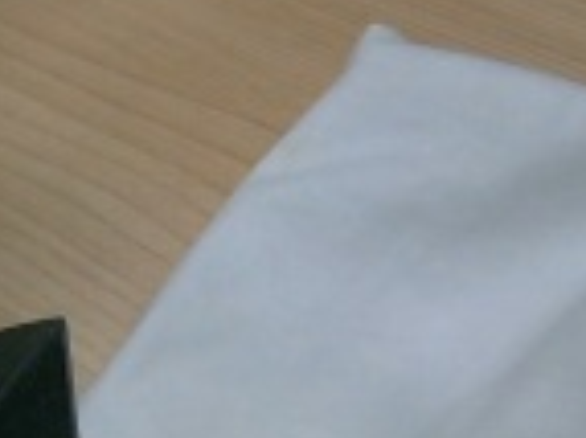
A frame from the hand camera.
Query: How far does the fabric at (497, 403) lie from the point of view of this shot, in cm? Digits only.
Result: 19.0
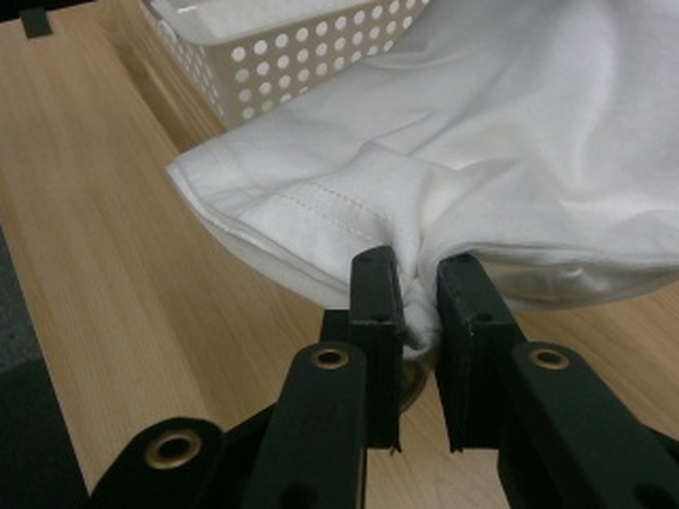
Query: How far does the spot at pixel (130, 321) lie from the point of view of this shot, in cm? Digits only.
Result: 26.2
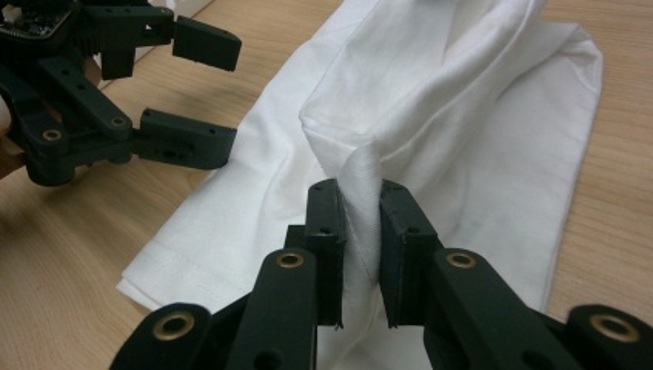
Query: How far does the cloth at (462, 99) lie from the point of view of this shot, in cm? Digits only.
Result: 12.4
